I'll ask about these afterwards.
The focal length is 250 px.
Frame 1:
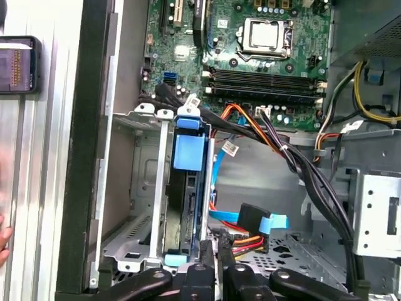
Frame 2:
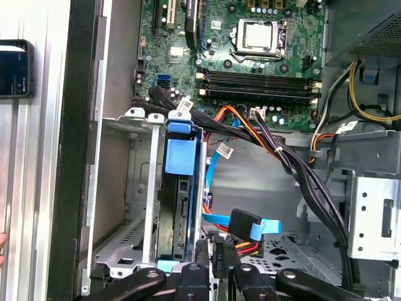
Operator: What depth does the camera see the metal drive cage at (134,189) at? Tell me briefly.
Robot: About 34.2 cm.
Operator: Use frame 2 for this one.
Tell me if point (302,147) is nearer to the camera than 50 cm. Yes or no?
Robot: Yes.
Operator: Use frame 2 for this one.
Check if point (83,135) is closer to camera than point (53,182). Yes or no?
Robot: Yes.
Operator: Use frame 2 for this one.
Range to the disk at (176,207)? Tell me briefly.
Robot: Maybe 19.4 cm.
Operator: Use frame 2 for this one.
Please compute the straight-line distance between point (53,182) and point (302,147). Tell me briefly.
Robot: About 35.1 cm.
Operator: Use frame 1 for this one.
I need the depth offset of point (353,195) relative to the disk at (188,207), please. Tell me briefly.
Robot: About 13.9 cm further away.
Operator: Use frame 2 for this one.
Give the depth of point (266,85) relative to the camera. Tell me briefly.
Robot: Estimated at 32.0 cm.
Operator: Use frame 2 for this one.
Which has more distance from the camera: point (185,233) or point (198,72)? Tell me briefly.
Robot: Point (198,72), I'd say.
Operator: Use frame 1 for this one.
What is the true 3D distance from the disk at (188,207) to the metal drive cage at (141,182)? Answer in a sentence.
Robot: They're about 16.7 cm apart.
